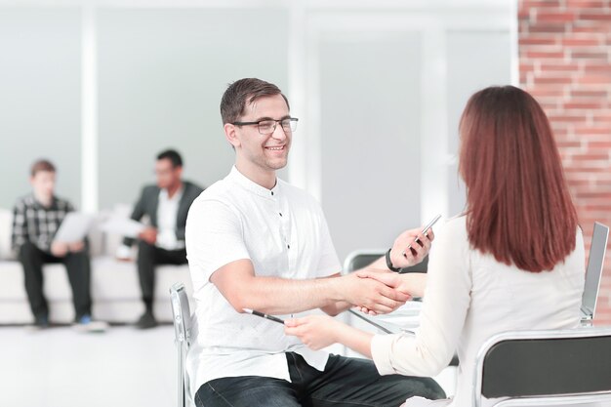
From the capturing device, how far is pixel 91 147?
308 inches

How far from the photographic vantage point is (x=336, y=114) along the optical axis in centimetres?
734

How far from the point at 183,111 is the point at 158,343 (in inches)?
105

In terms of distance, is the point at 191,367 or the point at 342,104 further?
the point at 342,104

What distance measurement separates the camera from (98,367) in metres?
5.05

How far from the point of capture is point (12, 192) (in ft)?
25.6

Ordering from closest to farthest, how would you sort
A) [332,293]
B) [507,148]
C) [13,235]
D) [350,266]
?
[507,148] < [332,293] < [350,266] < [13,235]

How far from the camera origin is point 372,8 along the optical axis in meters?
7.23

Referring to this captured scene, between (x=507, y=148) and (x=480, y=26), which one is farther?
(x=480, y=26)

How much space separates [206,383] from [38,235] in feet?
16.2

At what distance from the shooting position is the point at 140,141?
787 cm

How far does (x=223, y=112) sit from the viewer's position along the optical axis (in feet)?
7.70

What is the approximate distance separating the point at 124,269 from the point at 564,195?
5313 mm

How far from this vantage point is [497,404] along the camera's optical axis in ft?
5.26

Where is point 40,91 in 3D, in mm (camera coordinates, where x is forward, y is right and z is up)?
(7809, -2360, 1000)

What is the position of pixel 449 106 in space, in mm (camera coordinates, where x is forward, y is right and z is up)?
(7355, 1208, 811)

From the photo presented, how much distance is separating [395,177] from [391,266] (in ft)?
17.0

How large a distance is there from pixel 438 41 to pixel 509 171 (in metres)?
5.91

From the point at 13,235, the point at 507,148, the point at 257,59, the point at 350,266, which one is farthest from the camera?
the point at 257,59

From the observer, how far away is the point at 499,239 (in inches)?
62.2

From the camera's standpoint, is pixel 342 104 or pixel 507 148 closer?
pixel 507 148

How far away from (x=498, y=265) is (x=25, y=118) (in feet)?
22.5

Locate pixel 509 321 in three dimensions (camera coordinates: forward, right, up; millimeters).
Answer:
(1636, 381, -220)
